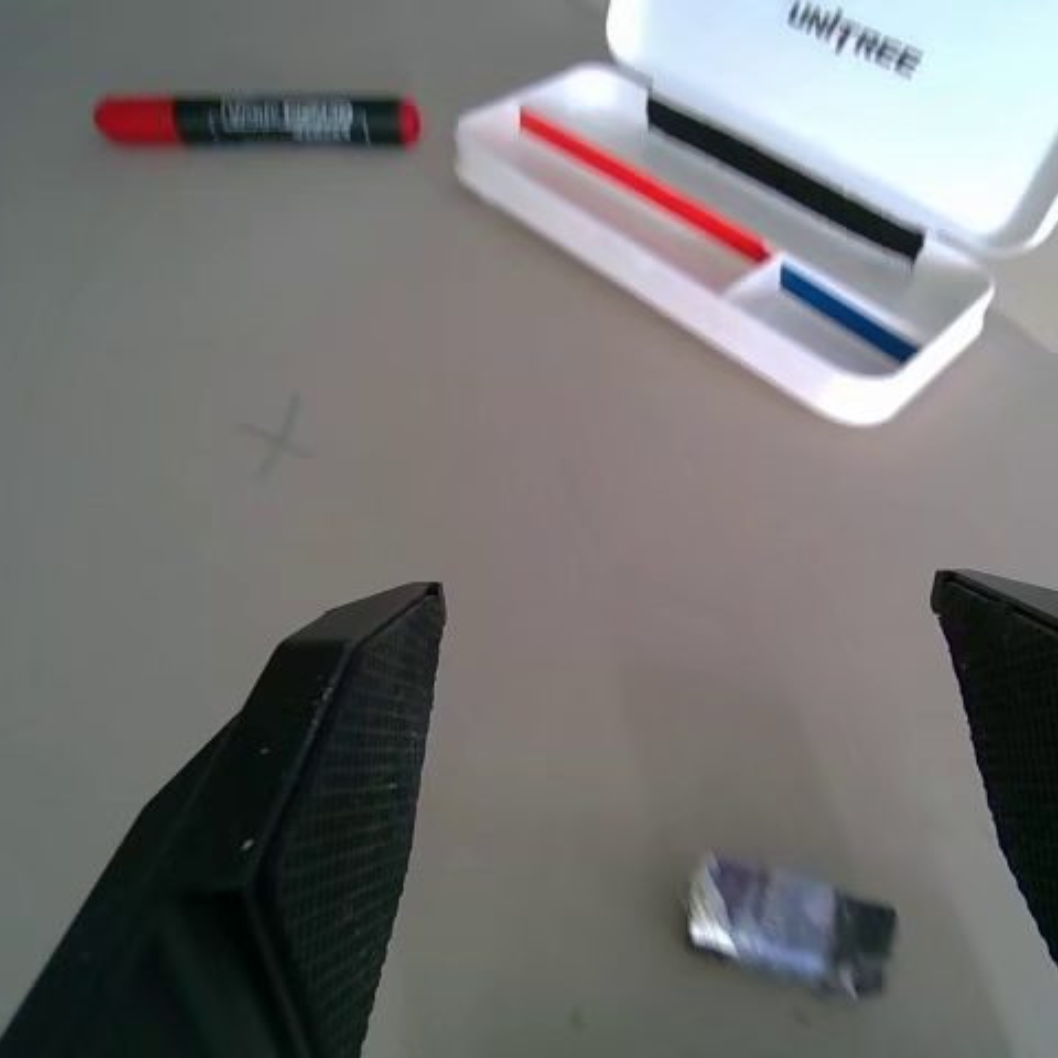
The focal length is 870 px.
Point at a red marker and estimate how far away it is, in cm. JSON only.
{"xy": [128, 120], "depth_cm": 32.9}
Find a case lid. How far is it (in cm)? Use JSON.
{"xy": [959, 115], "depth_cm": 28.4}
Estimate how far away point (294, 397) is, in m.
0.262
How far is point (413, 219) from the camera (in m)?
0.320
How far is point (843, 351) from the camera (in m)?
0.295
